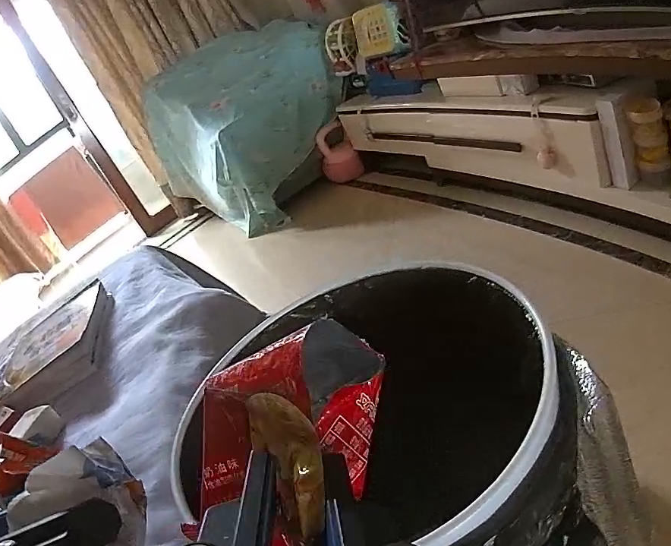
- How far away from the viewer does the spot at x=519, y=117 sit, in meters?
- Somewhere near 1.159 meters.
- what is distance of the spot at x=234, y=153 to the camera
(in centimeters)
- Estimated at 191.4 centimeters.
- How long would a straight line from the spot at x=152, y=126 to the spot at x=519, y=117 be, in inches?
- Roughly 81.4 inches.
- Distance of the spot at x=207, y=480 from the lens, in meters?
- The camera is 0.130 meters from the spot at x=207, y=480.
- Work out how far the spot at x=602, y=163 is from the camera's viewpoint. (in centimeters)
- It's 101.9 centimeters away.
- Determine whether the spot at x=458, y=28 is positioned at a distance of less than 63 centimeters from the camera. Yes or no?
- no
